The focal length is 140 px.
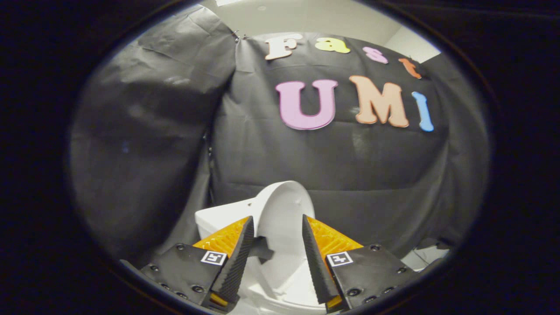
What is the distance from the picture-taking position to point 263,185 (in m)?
0.668

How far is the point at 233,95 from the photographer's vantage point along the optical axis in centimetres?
70.2

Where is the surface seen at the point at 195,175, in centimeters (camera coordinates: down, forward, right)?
(6.6, 57.3, -40.5)

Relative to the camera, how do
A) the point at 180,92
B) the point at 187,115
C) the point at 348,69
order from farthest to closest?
the point at 348,69, the point at 187,115, the point at 180,92

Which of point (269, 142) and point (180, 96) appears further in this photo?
point (269, 142)

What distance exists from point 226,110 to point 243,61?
43.1 centimetres

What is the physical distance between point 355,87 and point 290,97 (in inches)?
13.43

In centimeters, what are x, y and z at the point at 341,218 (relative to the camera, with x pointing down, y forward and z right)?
(30.1, 60.0, 27.9)

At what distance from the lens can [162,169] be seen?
1.226 feet

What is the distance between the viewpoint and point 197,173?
23.11 inches

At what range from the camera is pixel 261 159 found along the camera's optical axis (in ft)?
2.225

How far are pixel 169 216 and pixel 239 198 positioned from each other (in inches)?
14.75

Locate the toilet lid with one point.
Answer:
[284,205]

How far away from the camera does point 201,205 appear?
55.5 cm

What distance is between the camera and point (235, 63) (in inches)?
25.97

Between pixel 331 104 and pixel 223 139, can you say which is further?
pixel 223 139

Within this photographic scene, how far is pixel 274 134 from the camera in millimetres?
675

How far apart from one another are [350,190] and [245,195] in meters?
0.506
